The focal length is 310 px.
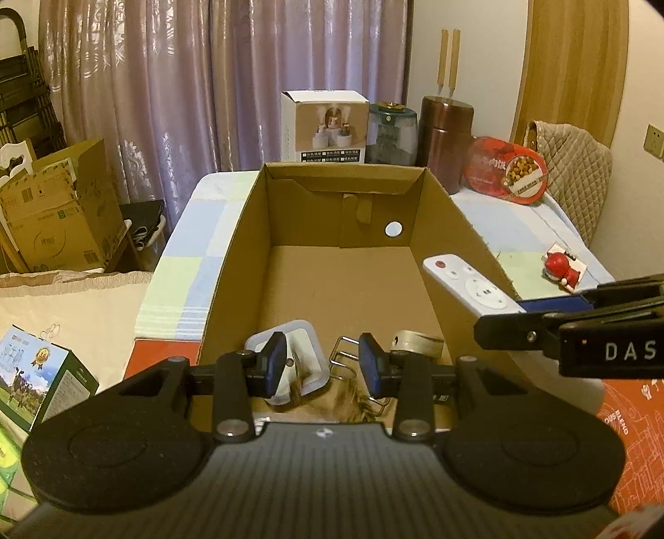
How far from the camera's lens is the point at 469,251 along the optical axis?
269 mm

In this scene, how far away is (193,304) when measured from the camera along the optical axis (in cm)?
35.5

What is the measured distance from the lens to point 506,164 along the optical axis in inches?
22.69

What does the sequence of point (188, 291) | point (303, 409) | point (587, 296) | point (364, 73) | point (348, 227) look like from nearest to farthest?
point (587, 296)
point (303, 409)
point (188, 291)
point (348, 227)
point (364, 73)

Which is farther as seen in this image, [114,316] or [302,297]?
[114,316]

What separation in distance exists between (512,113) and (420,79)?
0.627m

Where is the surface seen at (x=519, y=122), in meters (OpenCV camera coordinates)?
(0.500, -0.361, 0.618)

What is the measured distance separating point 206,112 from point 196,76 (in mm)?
189

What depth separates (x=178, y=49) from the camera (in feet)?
3.410

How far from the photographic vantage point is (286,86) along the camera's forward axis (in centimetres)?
125.2

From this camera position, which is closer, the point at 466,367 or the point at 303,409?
the point at 466,367

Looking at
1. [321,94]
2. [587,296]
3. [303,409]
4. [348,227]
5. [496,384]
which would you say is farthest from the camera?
[321,94]

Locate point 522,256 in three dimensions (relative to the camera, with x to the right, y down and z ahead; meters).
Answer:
(0.337, -0.012, 0.451)

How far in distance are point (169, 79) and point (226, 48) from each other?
32.8cm

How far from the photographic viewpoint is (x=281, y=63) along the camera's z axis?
1187 mm

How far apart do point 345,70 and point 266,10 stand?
1.510 ft

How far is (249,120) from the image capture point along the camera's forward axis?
4.244 feet

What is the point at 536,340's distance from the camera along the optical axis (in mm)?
110

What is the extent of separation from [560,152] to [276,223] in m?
0.767

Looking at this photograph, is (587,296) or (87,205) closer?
(587,296)

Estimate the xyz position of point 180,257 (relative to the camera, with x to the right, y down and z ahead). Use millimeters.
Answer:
(-211, -9, 422)

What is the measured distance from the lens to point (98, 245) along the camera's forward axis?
843 millimetres

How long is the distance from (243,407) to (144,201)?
5.840 ft
